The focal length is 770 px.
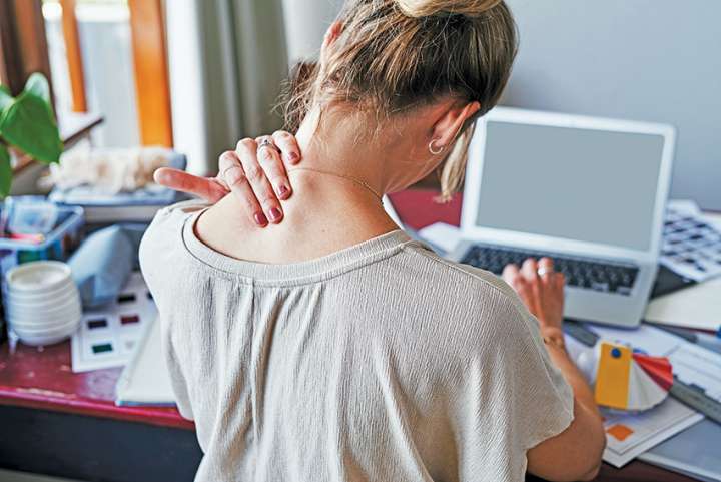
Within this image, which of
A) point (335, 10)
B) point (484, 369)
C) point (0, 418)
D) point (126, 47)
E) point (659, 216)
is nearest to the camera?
point (484, 369)

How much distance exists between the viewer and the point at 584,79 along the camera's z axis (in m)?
2.68

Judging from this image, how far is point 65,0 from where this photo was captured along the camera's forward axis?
89.5 inches

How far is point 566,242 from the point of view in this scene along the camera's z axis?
1.47m

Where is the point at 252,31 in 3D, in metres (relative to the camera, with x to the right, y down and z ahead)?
(-0.33, -0.64, 2.35)

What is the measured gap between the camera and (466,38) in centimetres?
75

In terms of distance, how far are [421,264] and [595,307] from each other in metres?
0.68

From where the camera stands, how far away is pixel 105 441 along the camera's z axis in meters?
1.17

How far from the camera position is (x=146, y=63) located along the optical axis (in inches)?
94.0

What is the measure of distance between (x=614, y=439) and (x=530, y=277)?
10.9 inches

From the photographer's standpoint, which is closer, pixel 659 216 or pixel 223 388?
pixel 223 388

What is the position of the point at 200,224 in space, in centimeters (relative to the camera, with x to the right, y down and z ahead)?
(-17, -2, 84)

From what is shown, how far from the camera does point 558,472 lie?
36.4 inches

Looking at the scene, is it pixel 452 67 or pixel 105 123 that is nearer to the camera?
pixel 452 67

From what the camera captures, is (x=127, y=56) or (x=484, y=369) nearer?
(x=484, y=369)

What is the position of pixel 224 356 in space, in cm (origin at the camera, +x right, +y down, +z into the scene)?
(-14, 12, 82)

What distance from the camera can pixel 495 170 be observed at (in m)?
1.49

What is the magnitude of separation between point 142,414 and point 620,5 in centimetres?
214

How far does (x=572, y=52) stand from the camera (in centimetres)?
265

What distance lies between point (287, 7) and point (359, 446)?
2237 millimetres

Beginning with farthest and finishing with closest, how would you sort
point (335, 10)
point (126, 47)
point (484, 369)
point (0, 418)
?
point (126, 47)
point (0, 418)
point (335, 10)
point (484, 369)

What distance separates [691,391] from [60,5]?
2.03 m

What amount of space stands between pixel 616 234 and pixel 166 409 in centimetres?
86
